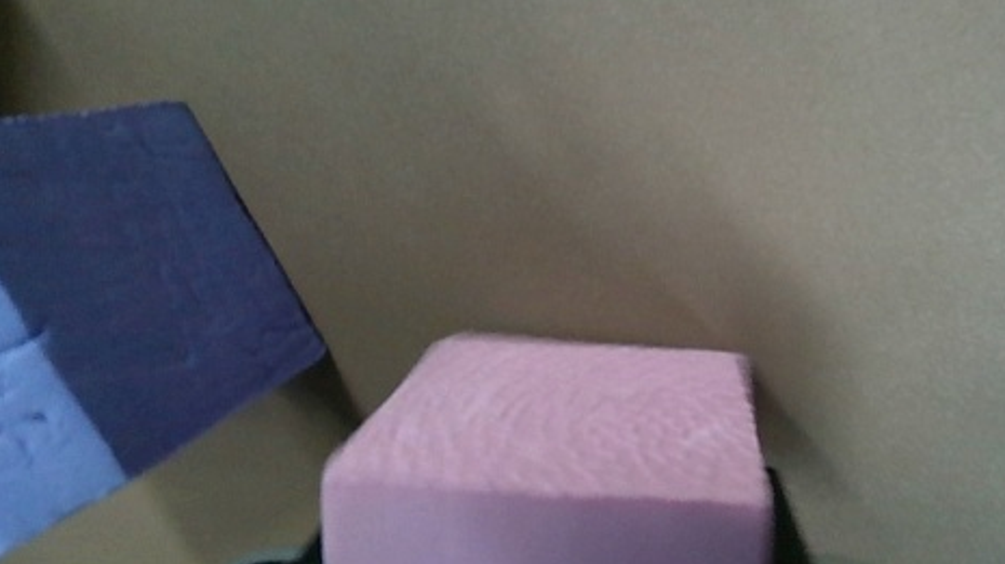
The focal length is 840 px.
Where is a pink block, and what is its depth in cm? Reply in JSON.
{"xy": [547, 517], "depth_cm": 11.0}
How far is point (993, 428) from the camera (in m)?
0.157
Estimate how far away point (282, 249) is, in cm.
17.7
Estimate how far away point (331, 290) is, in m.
0.177
